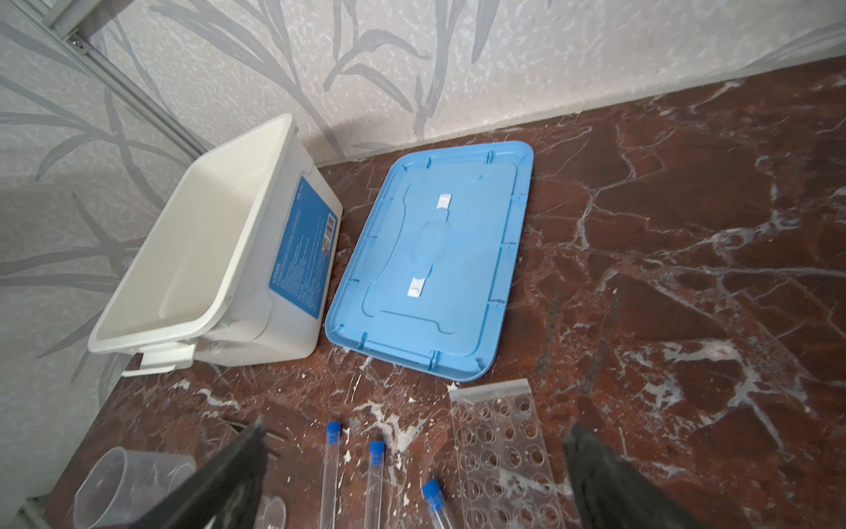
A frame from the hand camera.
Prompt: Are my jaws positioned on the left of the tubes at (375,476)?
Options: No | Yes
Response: No

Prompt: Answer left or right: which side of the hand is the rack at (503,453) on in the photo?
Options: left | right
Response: right

